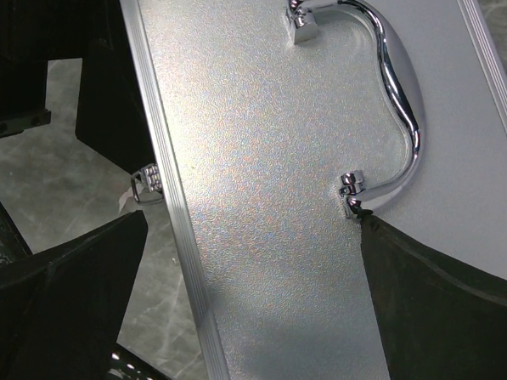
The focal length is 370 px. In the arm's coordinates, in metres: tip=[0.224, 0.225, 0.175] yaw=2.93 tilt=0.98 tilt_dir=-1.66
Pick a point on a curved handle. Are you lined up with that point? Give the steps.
Curved handle: at (311, 0)
Where the gripper would land if lowered vertically: (257, 222)
Offset right in the image: about 0.025 m
Offset up in the image: about 0.097 m
Image right, in the arm's axes = (cos(yaw), sin(yaw)) = (cos(2.93), sin(2.93)) = (-0.978, 0.210)
Image up, in the arm's axes = (-sin(yaw), cos(yaw)) = (-0.210, -0.978)
Move = offset right * image right + offset up * image up = 0.025 * (-0.978, 0.210) + 0.097 * (-0.210, -0.978) = (-0.045, -0.090) m
Target = tip + move = (0.224, 0.225) + (-0.045, -0.090) = (0.179, 0.135) m
Length of the move = sqrt((-0.045)^2 + (-0.090)^2) = 0.101 m
Lined up (within 0.02 m)? 0.101 >= 0.02, so no
